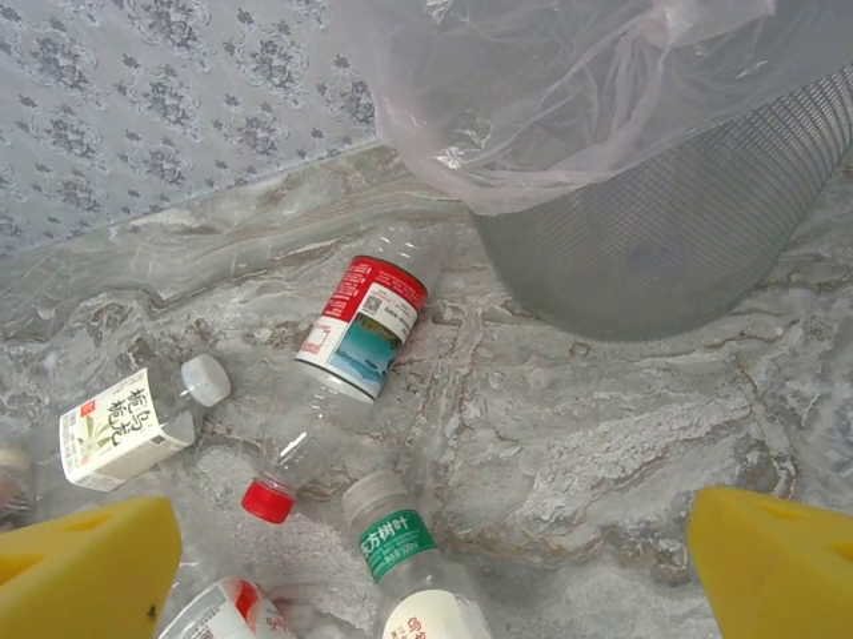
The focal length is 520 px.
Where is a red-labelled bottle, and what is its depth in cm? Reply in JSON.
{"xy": [361, 333], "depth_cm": 35.8}
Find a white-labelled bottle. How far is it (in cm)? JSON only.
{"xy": [127, 426], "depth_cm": 38.8}
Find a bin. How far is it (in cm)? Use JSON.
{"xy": [640, 253], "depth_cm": 25.1}
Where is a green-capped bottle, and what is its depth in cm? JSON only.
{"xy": [393, 546], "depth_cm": 29.1}
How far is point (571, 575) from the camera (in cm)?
30.1
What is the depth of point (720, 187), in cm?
20.7
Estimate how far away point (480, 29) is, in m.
0.14
